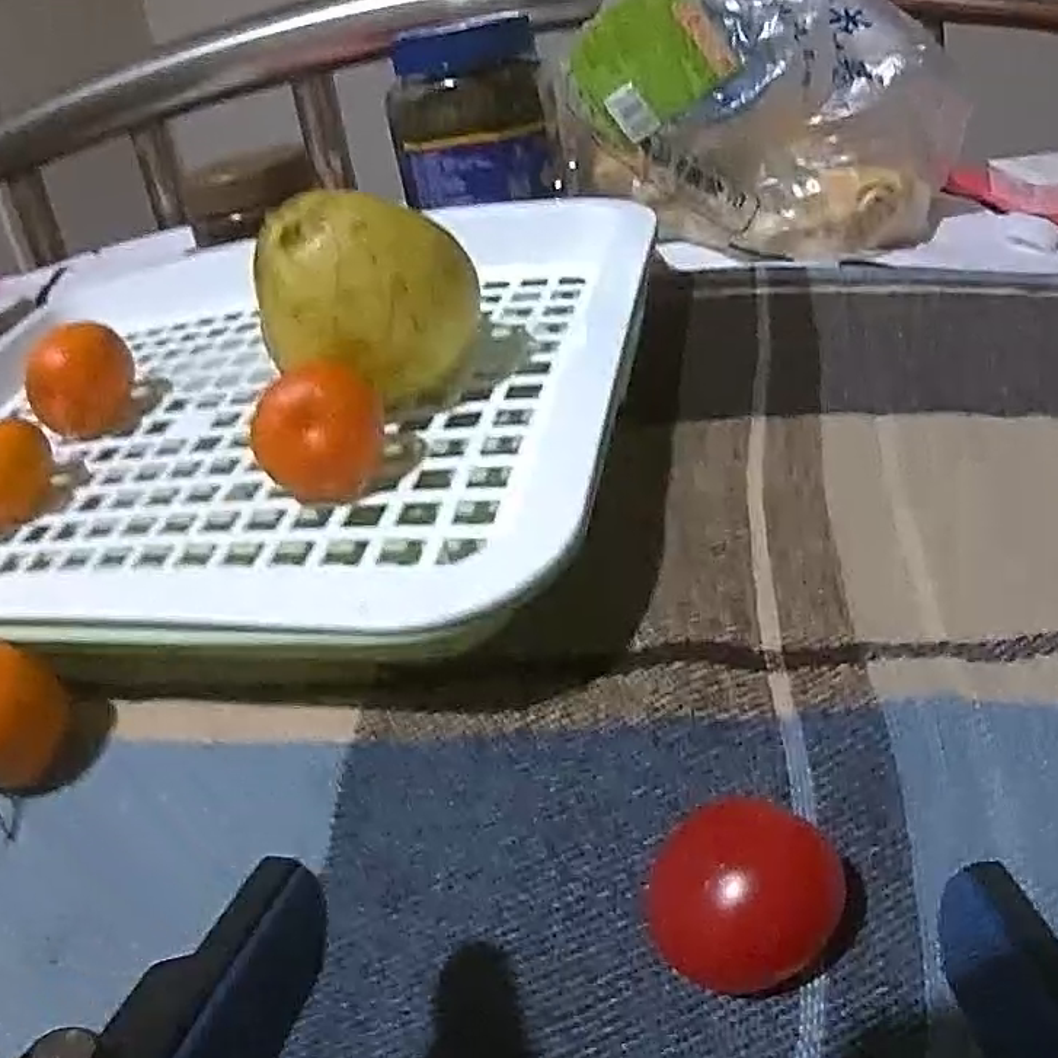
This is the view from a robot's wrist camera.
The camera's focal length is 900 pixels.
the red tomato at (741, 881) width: 3.0 cm
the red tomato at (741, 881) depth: 12.9 cm
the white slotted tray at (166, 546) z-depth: 23.2 cm
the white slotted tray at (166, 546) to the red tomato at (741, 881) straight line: 19.1 cm
